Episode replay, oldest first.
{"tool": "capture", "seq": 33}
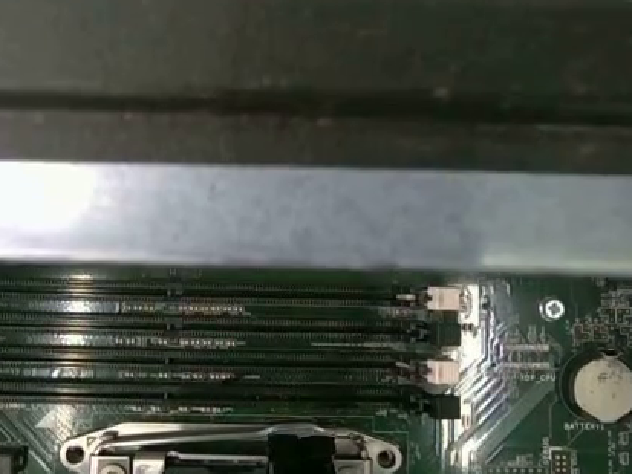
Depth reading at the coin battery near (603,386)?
About 19.1 centimetres.

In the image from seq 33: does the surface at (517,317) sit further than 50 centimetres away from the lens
No.

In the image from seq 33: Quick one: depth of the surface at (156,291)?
About 18.1 centimetres.

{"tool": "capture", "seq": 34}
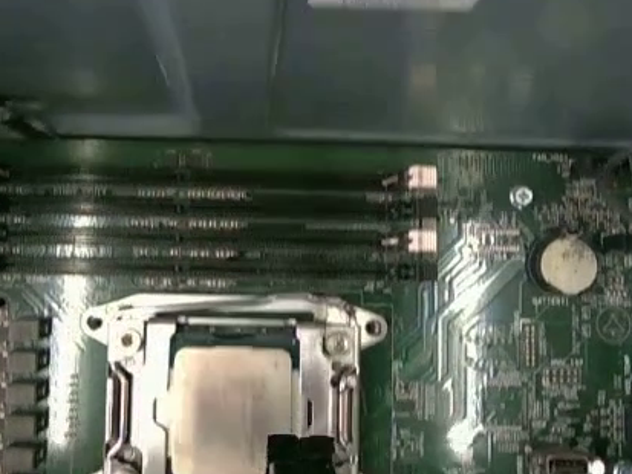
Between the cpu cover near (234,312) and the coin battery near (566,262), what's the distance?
About 11.4 centimetres.

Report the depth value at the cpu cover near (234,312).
About 20.1 centimetres.

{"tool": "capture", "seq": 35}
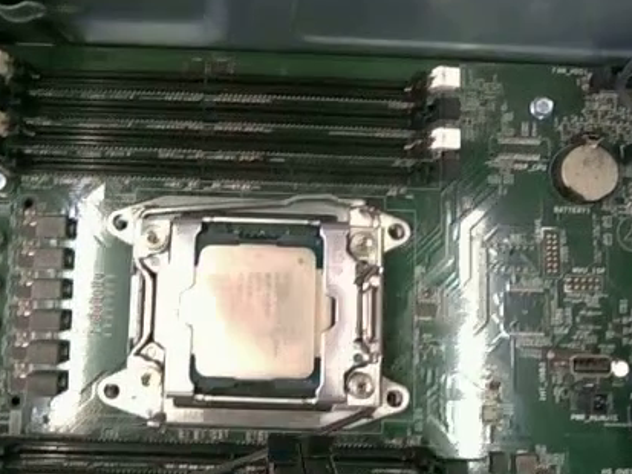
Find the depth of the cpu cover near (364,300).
About 20.3 centimetres.

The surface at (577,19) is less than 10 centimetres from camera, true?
No.

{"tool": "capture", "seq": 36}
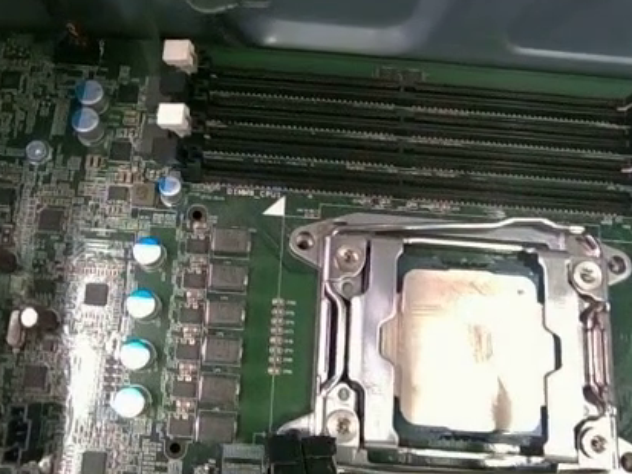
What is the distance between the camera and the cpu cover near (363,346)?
About 16.9 centimetres.

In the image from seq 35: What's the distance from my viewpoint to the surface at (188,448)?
About 19.6 centimetres.

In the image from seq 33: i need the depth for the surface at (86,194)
About 3.8 centimetres.

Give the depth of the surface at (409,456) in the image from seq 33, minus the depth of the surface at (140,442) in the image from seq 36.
2.7 centimetres.

